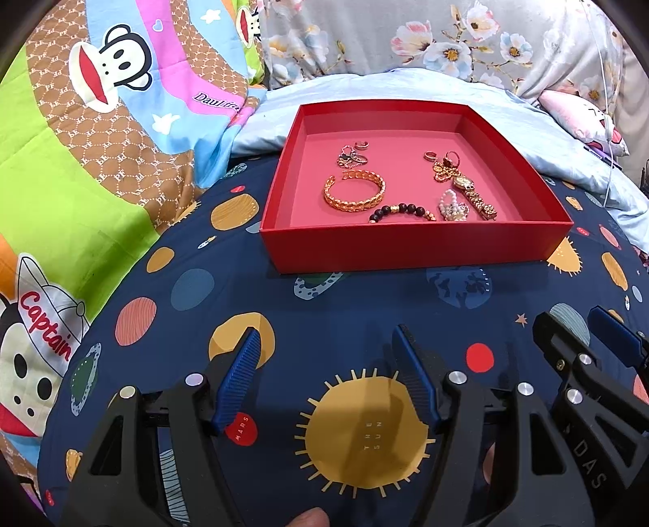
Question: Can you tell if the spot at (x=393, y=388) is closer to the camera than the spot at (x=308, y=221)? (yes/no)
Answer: Yes

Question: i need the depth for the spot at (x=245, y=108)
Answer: About 45.0 centimetres

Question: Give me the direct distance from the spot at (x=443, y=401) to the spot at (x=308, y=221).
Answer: About 17.8 centimetres

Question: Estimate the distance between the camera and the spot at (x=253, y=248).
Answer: About 20.7 centimetres

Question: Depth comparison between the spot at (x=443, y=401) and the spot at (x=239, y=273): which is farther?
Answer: The spot at (x=239, y=273)

